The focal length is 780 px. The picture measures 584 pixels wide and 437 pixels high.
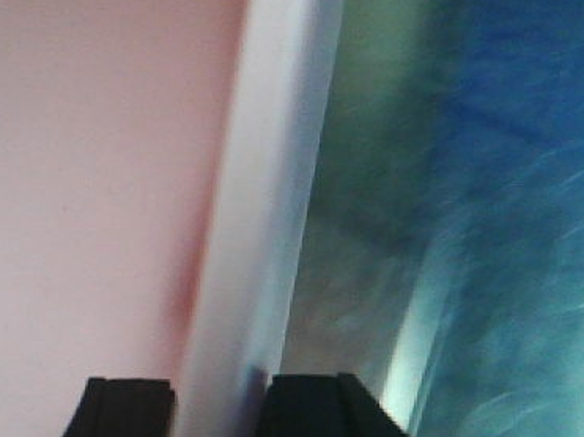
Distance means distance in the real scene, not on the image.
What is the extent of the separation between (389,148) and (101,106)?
9.8 cm

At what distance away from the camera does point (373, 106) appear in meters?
0.252

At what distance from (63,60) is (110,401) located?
118mm

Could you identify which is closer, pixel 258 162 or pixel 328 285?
pixel 258 162

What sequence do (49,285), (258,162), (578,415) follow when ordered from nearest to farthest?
(258,162), (49,285), (578,415)

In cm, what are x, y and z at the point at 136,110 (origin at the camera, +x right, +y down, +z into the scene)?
(-3.9, -2.7, 19.3)

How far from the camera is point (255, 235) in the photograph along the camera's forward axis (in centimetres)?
9.4

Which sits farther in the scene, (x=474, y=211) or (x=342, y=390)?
(x=474, y=211)

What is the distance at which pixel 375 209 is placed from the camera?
246 mm

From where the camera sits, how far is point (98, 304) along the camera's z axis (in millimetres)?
188

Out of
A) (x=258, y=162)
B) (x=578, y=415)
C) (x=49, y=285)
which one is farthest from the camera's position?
(x=578, y=415)

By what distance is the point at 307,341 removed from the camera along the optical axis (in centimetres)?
24.0

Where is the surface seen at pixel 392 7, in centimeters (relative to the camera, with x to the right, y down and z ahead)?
(3.3, -6.9, 26.0)

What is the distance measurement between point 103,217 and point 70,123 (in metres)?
0.025

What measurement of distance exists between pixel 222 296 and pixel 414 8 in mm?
191

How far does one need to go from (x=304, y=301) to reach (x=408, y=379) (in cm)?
3.9

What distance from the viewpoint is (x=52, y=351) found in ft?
0.606

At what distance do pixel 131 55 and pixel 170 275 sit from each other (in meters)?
0.058

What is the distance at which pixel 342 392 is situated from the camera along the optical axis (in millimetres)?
106

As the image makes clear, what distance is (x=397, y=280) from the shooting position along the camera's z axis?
0.242 meters

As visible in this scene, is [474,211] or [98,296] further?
[474,211]

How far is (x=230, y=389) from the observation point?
9.1 centimetres

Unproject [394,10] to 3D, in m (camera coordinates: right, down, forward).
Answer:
(0.033, -0.068, 0.259)
